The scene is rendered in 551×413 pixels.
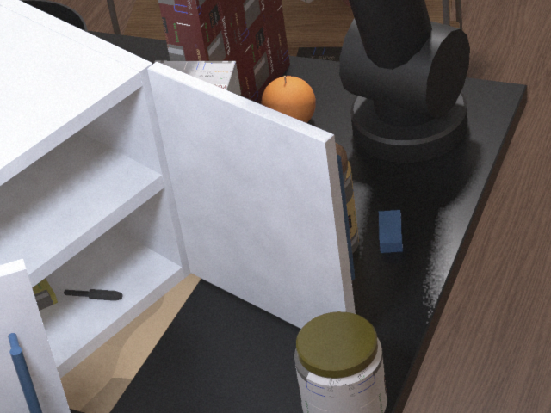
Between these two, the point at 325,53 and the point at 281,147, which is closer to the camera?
the point at 281,147

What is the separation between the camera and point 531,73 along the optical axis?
300.5 centimetres

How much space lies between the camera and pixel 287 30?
267.4 centimetres

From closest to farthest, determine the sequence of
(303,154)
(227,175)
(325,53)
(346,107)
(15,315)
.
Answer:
(15,315), (303,154), (227,175), (346,107), (325,53)

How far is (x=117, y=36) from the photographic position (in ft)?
6.895

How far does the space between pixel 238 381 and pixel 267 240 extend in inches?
5.94

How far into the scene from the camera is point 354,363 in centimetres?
145.7

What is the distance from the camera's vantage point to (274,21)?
1.931 metres

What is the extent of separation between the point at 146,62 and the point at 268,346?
0.329m

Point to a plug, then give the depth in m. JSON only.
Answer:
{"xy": [95, 294], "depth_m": 1.674}

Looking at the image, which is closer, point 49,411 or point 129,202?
point 49,411

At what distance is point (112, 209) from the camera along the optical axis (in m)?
1.584

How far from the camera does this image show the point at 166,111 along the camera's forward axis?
1556 mm

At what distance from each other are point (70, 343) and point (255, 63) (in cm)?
46.6

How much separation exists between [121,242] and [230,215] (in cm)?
20.6

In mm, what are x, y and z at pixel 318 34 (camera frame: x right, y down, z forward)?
(75, -298, 2653)

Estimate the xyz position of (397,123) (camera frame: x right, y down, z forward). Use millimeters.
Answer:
(145, -99, 1820)

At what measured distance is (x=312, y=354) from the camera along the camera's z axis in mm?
1473
